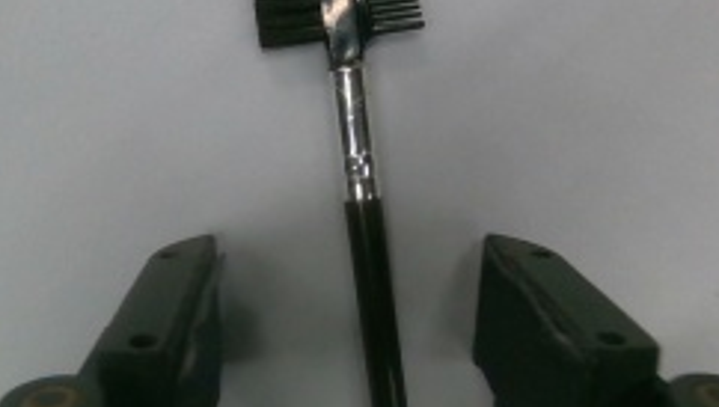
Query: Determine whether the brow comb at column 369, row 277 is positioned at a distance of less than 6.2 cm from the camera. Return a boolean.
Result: false
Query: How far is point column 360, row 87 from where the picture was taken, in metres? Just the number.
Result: 0.103
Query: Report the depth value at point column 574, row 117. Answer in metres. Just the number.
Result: 0.109
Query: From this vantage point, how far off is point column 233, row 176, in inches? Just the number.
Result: 4.1
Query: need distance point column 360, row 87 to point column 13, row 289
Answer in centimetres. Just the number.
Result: 6.6
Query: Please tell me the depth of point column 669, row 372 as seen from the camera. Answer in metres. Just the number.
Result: 0.115
